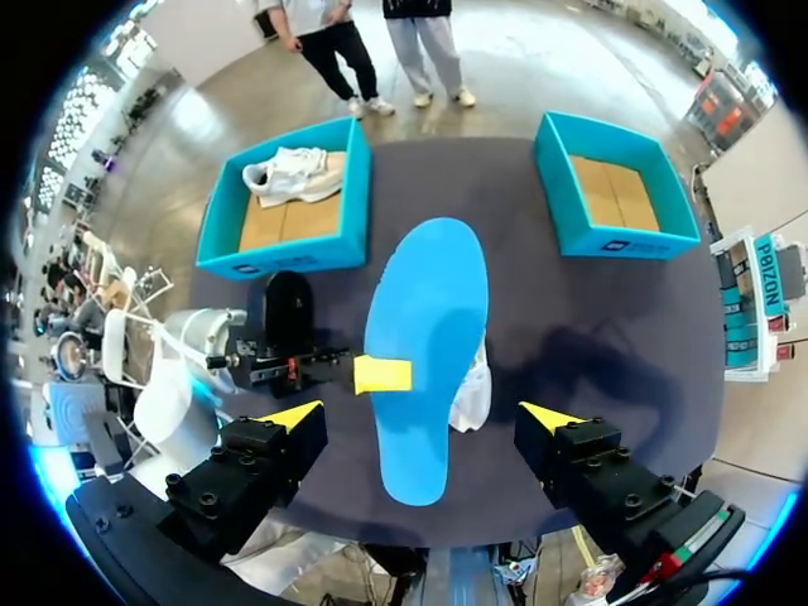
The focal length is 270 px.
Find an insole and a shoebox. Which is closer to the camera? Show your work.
Insole: pixel (427, 316), depth ≈ 19.0 cm
Shoebox: pixel (619, 202), depth ≈ 49.8 cm
Comparison: 19.0 < 49.8
Answer: insole
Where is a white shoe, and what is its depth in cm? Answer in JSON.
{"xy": [355, 106], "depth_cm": 147.3}
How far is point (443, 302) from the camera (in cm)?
18.9
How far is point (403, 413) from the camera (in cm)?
19.1
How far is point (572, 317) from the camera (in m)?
0.48
